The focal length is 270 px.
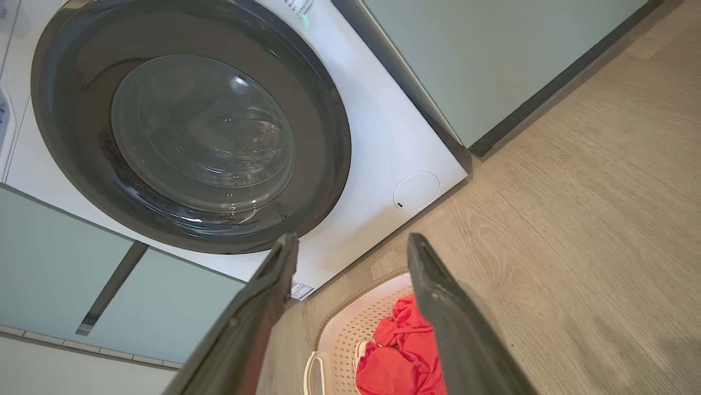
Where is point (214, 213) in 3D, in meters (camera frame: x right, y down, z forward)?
(-0.288, 0.038, 0.579)

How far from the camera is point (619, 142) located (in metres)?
0.469

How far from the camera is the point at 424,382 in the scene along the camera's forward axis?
43.4cm

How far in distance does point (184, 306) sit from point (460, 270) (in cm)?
75.7

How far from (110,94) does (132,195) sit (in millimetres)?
191

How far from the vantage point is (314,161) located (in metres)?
0.506

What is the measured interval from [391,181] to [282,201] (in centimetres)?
23.9

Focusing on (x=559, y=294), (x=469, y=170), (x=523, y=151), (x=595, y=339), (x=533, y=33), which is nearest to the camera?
(x=595, y=339)

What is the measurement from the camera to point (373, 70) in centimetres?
45.5

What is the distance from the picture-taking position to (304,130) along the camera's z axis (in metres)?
0.471

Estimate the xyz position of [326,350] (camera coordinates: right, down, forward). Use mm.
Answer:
(-44, 303, 527)

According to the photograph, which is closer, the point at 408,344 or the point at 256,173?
the point at 408,344

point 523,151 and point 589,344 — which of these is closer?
point 589,344

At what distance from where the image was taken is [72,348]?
860 mm

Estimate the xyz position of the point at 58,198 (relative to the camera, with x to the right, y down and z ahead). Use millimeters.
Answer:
(-554, 7, 493)

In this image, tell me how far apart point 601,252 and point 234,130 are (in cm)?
64.6

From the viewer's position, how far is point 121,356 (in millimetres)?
914

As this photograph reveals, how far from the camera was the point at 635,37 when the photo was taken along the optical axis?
53.3 cm

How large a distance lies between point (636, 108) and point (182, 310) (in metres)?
1.172

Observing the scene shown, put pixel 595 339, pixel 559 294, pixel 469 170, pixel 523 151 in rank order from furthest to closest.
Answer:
pixel 469 170 → pixel 523 151 → pixel 559 294 → pixel 595 339

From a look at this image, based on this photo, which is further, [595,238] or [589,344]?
[595,238]

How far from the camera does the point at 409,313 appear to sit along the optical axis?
0.509 meters

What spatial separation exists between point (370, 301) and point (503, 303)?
23.9 cm
